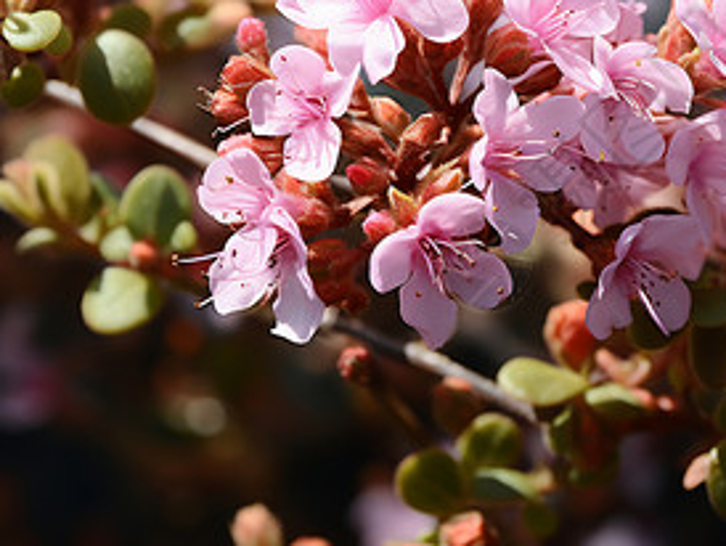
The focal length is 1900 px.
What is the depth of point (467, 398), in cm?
18.7
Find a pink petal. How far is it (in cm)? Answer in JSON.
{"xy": [427, 311], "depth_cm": 16.3}
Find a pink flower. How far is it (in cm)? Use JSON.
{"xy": [260, 247], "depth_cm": 16.1}
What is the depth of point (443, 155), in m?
0.168
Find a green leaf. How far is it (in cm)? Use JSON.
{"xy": [117, 78], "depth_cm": 17.7}
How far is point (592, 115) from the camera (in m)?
0.160
